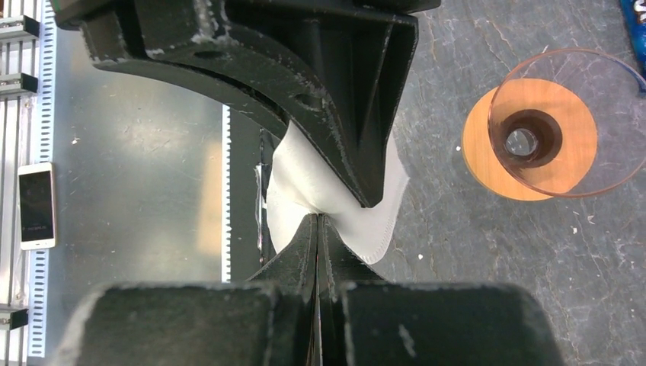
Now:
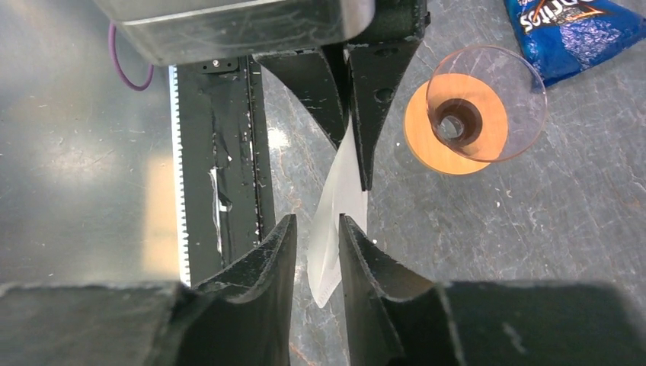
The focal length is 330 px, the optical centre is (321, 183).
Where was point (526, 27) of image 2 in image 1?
[641, 14]
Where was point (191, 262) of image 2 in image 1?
[232, 256]
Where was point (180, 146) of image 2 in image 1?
[228, 140]
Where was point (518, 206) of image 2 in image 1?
[602, 235]
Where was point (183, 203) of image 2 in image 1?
[228, 196]
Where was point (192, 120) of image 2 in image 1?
[242, 114]
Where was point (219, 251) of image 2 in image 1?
[259, 248]
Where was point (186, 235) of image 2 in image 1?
[229, 228]
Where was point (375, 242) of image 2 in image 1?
[420, 257]
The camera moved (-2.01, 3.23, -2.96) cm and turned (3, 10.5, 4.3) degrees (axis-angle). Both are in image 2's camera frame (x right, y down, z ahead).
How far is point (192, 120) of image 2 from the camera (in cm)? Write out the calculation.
Match in image 1: (242, 114)
Lens distortion: small
Corrected for the turn = (242, 114) rotated by (-3, -10.5, -4.3) degrees = (171, 137)
Disparity in x = 171 - 192 = -21 px
Pixels from centre = 171 - 321 = -150 px
Depth = (focal length * move right - pixels from centre * move ahead) / disparity = (330 * (-2.01) - (-150) * (-2.96)) / (-21) = (-663.3 - 444) / (-21) = -1107.3 / (-21) = 52.7 cm
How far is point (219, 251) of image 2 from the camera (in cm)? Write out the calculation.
Match in image 1: (259, 248)
Lens distortion: small
Corrected for the turn = (259, 248) rotated by (-3, -10.5, -4.3) degrees = (198, 277)
Disparity in y = 277 - 251 = 26 px
Pixels from centre = 277 - 183 = 94 px
Depth = (focal length * move down - pixels from centre * move ahead) / disparity = (330 * 3.23 - 94 * (-2.96)) / 26 = (1065.9 - (-278.24)) / 26 = 1344.14 / 26 = 51.7 cm
